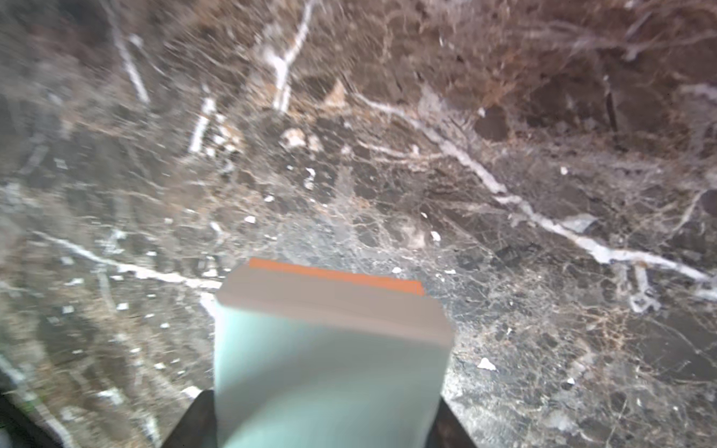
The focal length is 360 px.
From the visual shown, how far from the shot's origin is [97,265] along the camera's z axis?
0.911 feet

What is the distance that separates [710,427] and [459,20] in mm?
208

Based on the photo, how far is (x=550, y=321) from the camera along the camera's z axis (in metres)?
0.197

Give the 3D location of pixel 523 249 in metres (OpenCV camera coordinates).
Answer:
(0.081, 0.011, 0.195)

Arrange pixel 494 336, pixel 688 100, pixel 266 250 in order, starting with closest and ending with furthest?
pixel 688 100 < pixel 494 336 < pixel 266 250

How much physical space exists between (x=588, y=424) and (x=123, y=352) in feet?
1.049

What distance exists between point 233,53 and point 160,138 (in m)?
0.081

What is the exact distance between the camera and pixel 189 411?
0.080 m

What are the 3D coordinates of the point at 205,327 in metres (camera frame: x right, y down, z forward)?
(-0.113, 0.070, 0.257)

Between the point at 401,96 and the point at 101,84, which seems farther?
the point at 101,84

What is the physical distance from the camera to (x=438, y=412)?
0.087m

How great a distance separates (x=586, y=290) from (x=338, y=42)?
0.173m

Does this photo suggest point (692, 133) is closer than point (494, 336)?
Yes

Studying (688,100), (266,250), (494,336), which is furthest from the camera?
(266,250)

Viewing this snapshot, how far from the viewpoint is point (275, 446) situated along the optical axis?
0.078 meters

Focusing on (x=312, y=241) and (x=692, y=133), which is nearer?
(x=692, y=133)

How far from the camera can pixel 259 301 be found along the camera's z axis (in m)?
0.070

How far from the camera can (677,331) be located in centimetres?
18.5

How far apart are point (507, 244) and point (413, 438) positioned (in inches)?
5.47

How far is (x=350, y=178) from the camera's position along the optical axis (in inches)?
8.33

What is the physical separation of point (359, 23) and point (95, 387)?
35.0 cm

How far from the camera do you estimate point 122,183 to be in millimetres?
258

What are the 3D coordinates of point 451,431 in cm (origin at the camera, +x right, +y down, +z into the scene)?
(1.9, 4.0, 8.0)
